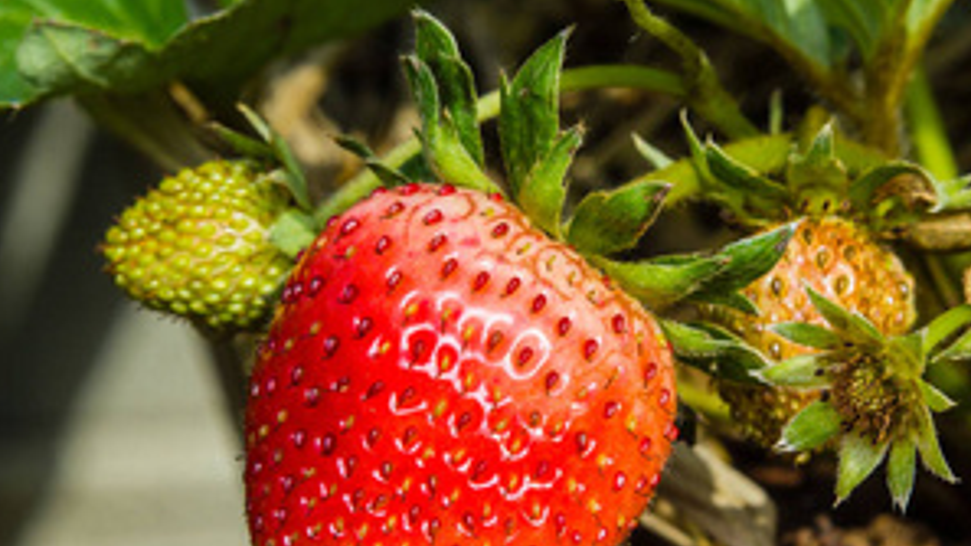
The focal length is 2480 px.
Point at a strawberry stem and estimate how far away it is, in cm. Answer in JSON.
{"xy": [495, 109], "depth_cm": 21.6}
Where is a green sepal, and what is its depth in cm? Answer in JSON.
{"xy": [537, 135], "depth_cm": 20.1}
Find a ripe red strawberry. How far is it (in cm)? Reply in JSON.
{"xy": [449, 410], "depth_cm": 19.5}
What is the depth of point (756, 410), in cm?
21.2
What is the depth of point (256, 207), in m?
0.218
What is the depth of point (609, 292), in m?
0.200
